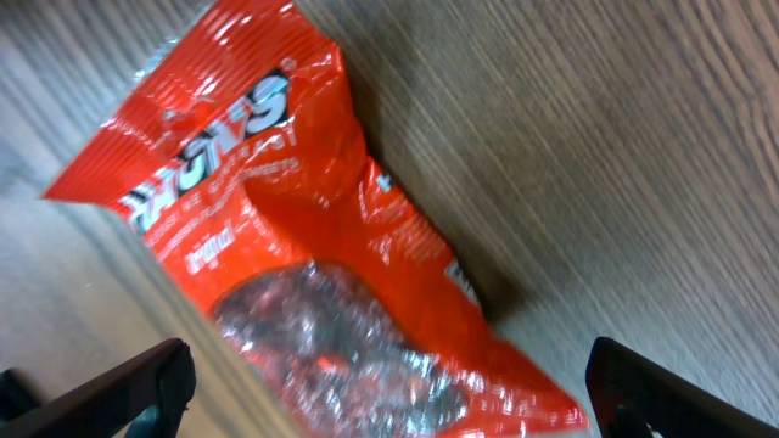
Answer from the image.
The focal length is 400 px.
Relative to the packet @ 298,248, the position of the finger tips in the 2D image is lower.
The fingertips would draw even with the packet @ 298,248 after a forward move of 2.6 cm.
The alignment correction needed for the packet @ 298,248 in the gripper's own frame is 2.5 cm left and 1.5 cm up.
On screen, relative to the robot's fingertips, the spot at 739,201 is higher.
